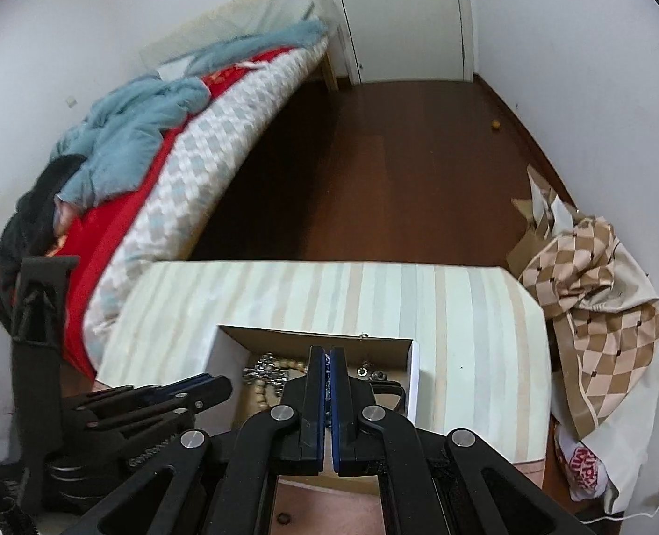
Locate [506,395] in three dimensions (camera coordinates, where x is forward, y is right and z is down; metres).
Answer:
(0.214, 0.167, 0.118)

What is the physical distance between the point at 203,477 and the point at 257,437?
2.0 cm

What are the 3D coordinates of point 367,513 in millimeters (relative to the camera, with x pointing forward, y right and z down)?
(183, 34, 215)

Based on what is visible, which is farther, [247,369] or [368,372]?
[247,369]

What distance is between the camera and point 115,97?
71.7 centimetres

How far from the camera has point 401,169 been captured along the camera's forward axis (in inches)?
44.55

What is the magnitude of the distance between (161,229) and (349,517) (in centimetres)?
54.1

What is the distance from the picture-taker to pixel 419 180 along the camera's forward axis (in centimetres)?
107.0

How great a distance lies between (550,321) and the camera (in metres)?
0.476

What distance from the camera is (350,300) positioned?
0.314 metres

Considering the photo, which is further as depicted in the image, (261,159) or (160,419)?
(261,159)

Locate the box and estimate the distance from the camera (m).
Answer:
(231,352), 0.263 m

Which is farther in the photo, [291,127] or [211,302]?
[291,127]

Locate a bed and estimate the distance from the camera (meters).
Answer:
[198,160], 0.589 meters

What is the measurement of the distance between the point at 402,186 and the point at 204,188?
2.507 ft

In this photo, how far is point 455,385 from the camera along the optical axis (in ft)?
0.773

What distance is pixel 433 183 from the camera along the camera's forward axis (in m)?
1.045

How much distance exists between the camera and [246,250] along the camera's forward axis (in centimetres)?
103.5

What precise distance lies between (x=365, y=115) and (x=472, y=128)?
1.999ft
